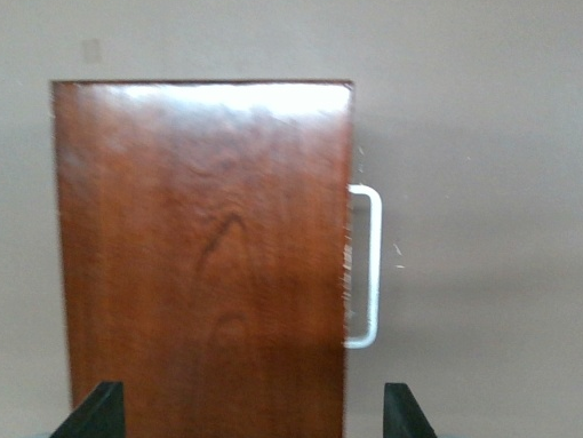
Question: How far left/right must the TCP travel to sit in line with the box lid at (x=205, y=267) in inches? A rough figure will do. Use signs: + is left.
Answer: +2

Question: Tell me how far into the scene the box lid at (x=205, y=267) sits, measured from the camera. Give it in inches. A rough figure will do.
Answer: 15

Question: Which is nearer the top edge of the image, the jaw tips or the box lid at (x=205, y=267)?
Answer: the box lid at (x=205, y=267)

